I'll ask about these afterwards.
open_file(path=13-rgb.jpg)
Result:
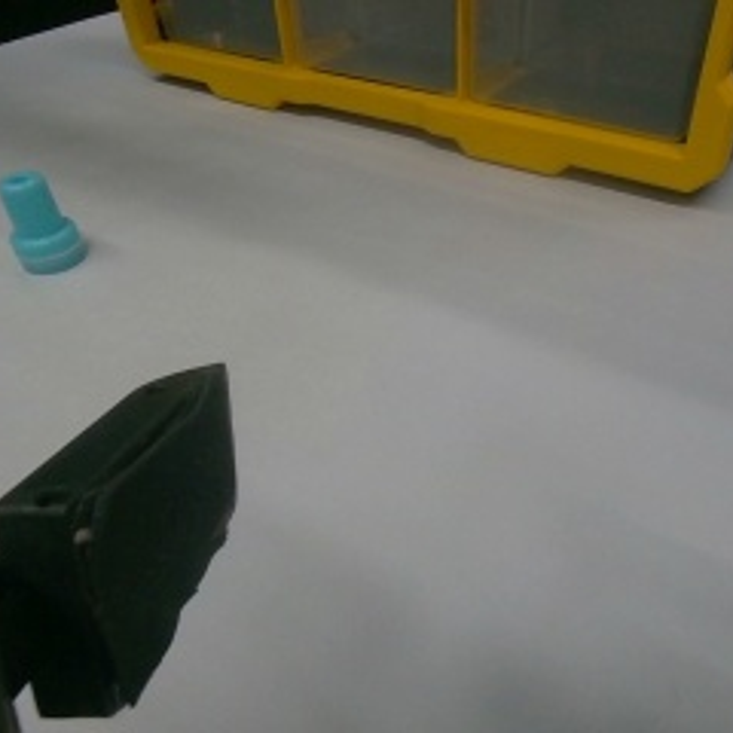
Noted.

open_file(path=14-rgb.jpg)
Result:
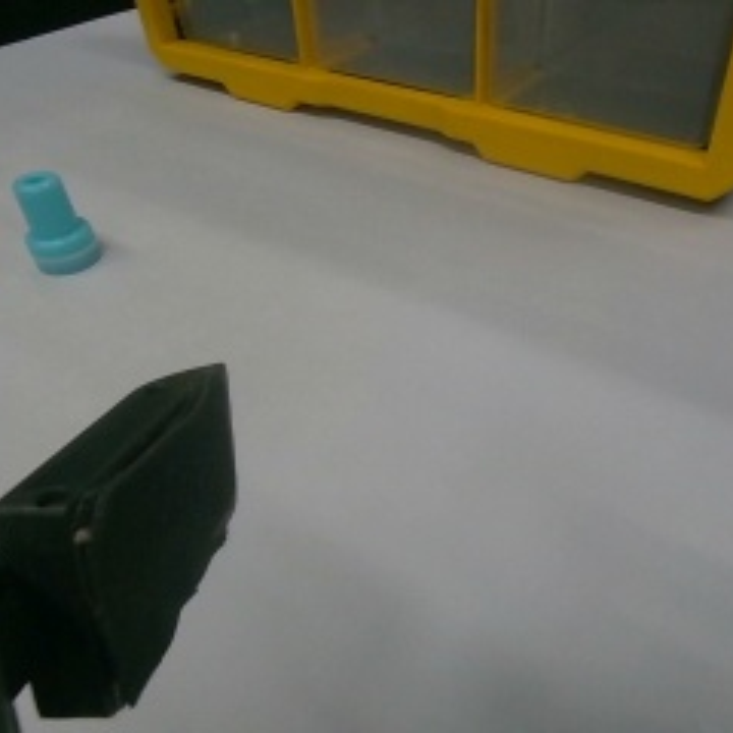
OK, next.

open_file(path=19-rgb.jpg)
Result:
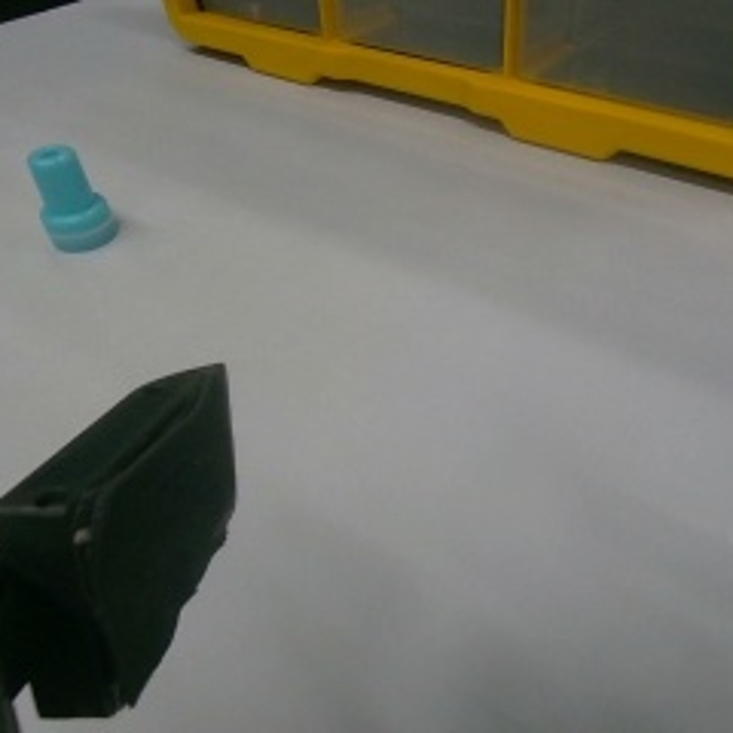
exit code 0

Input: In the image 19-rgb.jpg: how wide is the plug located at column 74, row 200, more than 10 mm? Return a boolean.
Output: true
